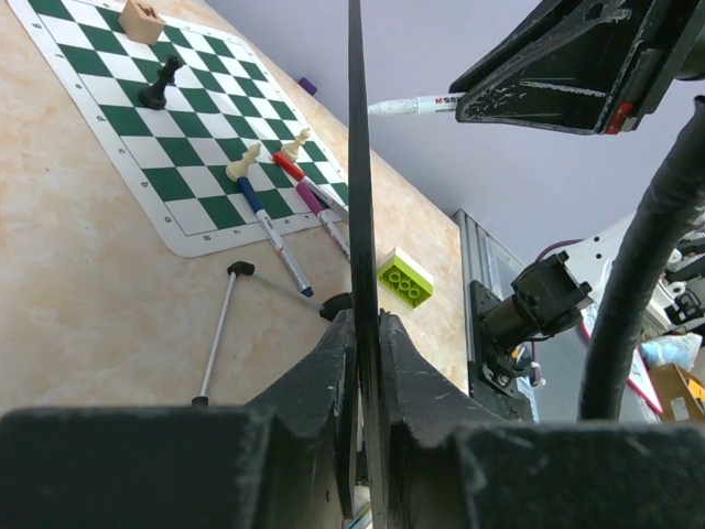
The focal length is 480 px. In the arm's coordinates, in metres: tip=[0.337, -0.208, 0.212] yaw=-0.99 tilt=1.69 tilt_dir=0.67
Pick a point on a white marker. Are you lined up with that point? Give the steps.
White marker: pixel (432, 104)
Where the gripper would land, going straight down: (139, 523)
Offset right in the picture ≈ 0.024 m
Offset up in the picture ≈ 0.157 m
Picture right, in the arm's axes = (cos(yaw), sin(yaw)) = (cos(-0.99), sin(-0.99)) = (0.549, -0.836)
Picture up, in the arm's axes = (-sin(yaw), cos(yaw)) = (0.836, 0.549)
Move = offset right × picture right + offset up × picture up = 0.024 × (0.549, -0.836) + 0.157 × (0.836, 0.549) = (0.144, 0.066) m
Goal = tip + move = (0.337, -0.208) + (0.144, 0.066) = (0.481, -0.142) m
Distance to move = √(0.144² + 0.066²) = 0.158 m
Lined up (within 0.02 m)? 0.158 ≥ 0.02, so no
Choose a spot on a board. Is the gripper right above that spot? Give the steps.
Board: pixel (172, 146)
Where the gripper would land, going straight down: (139, 523)
Offset right in the picture ≈ -0.087 m, after correcting for the viewing angle (in raw pixels, the point is right of the landing spot)
Offset up in the picture ≈ 0.317 m
Picture right, in the arm's axes = (cos(yaw), sin(yaw)) = (cos(-0.99), sin(-0.99)) = (0.549, -0.836)
Picture up, in the arm's axes = (-sin(yaw), cos(yaw)) = (0.836, 0.549)
Move = offset right × picture right + offset up × picture up = -0.087 × (0.549, -0.836) + 0.317 × (0.836, 0.549) = (0.217, 0.247) m
Goal = tip + move = (0.337, -0.208) + (0.217, 0.247) = (0.554, 0.039) m
Distance to move = √(0.217² + 0.247²) = 0.329 m
Lined up (within 0.02 m)? 0.329 ≥ 0.02, so no
